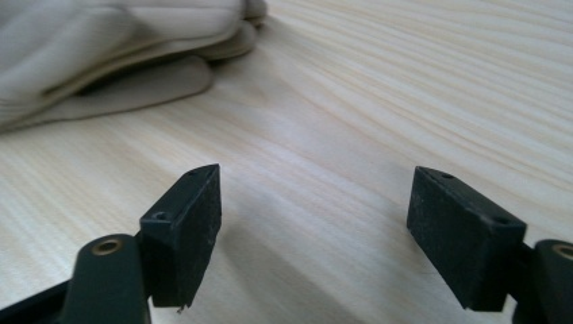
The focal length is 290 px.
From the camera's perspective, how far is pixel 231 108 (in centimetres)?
13.8

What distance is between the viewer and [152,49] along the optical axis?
0.128 meters

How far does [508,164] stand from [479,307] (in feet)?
0.260

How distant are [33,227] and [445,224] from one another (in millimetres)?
144

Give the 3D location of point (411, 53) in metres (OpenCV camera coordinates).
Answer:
(0.065, -0.056, 0.152)

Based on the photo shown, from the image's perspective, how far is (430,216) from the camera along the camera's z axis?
81 mm

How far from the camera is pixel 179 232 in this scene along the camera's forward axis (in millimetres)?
62

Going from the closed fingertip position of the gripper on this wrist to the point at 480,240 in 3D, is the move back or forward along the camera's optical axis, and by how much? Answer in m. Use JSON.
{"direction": "back", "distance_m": 0.050}

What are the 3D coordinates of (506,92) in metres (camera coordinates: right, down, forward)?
(0.103, -0.033, 0.137)

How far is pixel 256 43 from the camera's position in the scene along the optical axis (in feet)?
0.518

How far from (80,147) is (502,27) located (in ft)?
0.724

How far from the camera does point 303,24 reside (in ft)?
0.539

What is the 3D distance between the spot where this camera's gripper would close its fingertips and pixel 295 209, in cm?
1.3

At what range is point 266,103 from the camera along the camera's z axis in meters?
0.139

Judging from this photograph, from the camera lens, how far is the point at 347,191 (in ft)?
0.382

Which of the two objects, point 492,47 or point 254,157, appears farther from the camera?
point 492,47

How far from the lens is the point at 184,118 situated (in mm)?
136

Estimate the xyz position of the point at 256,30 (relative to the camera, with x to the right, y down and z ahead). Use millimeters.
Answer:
(-17, -73, 162)

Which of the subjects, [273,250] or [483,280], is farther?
[273,250]

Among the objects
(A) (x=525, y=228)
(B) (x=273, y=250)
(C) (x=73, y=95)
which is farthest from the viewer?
(C) (x=73, y=95)

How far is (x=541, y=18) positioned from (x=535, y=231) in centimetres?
12.6

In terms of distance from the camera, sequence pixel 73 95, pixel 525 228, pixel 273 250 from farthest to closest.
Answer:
pixel 73 95
pixel 273 250
pixel 525 228

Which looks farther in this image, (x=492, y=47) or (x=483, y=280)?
(x=492, y=47)

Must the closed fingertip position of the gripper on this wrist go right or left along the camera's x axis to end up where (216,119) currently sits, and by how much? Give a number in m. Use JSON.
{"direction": "left", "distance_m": 0.041}

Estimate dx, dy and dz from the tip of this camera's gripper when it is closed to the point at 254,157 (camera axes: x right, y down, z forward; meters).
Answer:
(-0.022, -0.008, 0.013)

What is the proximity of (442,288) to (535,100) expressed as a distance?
10.1 cm

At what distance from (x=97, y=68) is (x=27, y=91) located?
0.092 ft
